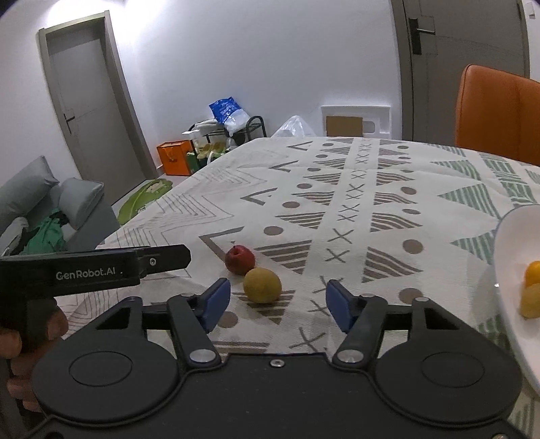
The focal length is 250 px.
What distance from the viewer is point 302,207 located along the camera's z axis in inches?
10.25

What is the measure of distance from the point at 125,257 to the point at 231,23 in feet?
6.292

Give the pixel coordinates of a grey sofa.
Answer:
(50, 209)

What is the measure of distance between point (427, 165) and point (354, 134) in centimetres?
132.8

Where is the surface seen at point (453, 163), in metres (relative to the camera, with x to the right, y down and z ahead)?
(0.247, -0.084, 0.284)

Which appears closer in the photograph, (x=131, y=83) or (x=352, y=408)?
(x=352, y=408)

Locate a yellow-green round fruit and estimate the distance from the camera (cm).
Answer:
[262, 284], 17.1 cm

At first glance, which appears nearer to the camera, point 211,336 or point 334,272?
point 211,336

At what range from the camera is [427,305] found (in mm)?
78

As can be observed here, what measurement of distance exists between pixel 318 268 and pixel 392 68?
150.1 centimetres

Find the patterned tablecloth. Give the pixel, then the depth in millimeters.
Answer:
(337, 202), 261 millimeters

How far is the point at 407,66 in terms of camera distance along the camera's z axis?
1109 mm

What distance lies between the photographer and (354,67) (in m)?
1.269

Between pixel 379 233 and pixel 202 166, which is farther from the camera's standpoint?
pixel 202 166

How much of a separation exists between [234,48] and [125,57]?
1316mm

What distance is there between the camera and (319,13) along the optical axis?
1118mm

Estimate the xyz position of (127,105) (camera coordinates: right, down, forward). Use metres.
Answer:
(-1.502, -1.179, 2.000)

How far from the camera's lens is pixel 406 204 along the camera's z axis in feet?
0.759

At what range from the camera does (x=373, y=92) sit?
1314mm

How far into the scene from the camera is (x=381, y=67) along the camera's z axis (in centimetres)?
119.4

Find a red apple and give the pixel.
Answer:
(239,259)

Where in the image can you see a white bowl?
(506, 270)
